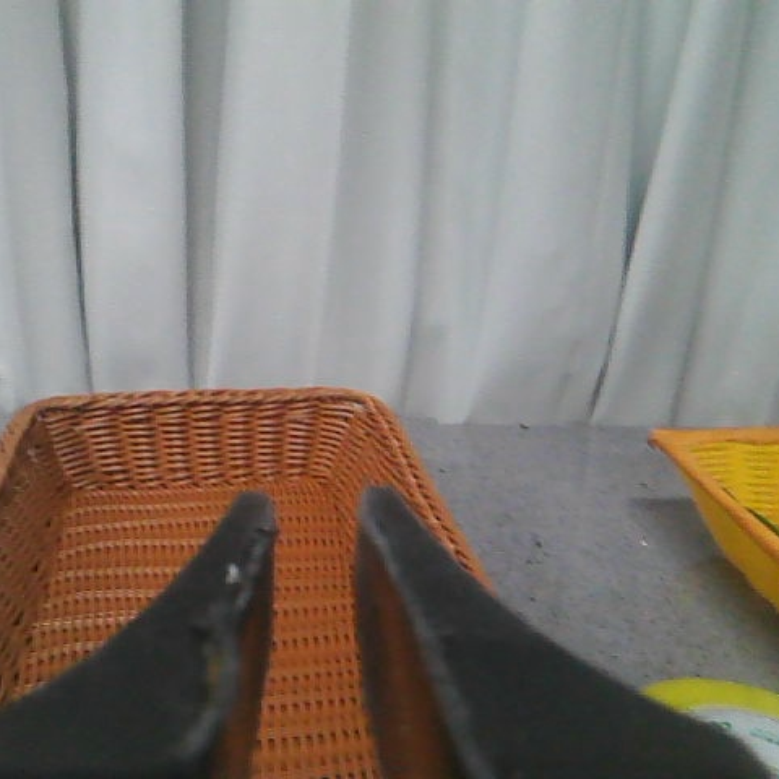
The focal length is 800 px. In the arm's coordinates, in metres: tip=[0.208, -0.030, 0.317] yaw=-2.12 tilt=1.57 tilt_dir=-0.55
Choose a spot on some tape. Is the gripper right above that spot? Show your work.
Tape: pixel (748, 714)
Going straight down, the gripper lands: below the image
Error right in the image ≈ 0.192 m
Error up in the image ≈ 0.149 m
Image right, in the arm's axes = (cos(yaw), sin(yaw)) = (cos(-2.12), sin(-2.12)) = (-0.522, -0.853)
Image up, in the arm's axes = (-sin(yaw), cos(yaw)) = (0.853, -0.522)
Move = error right * image right + error up * image up = 0.192 * (-0.522, -0.853) + 0.149 * (0.853, -0.522) = (0.027, -0.242) m
Goal = tip + move = (0.208, -0.030) + (0.027, -0.242) = (0.235, -0.272) m
Length of the move = sqrt(0.027^2 + (-0.242)^2) = 0.244 m
Lined up (within 0.02 m)? 0.244 >= 0.02, so no
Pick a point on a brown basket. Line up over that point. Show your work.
Brown basket: pixel (197, 401)
Going straight down, the gripper lands: below the image
Error right in the image ≈ -0.057 m
Error up in the image ≈ 0.398 m
Image right, in the arm's axes = (cos(yaw), sin(yaw)) = (cos(-2.12), sin(-2.12)) = (-0.522, -0.853)
Image up, in the arm's axes = (-sin(yaw), cos(yaw)) = (0.853, -0.522)
Move = error right * image right + error up * image up = -0.057 * (-0.522, -0.853) + 0.398 * (0.853, -0.522) = (0.369, -0.159) m
Goal = tip + move = (0.208, -0.030) + (0.369, -0.159) = (0.577, -0.189) m
Length of the move = sqrt(0.369^2 + (-0.159)^2) = 0.402 m
Lined up to begin with (within 0.02 m)? 0.402 >= 0.02, so no
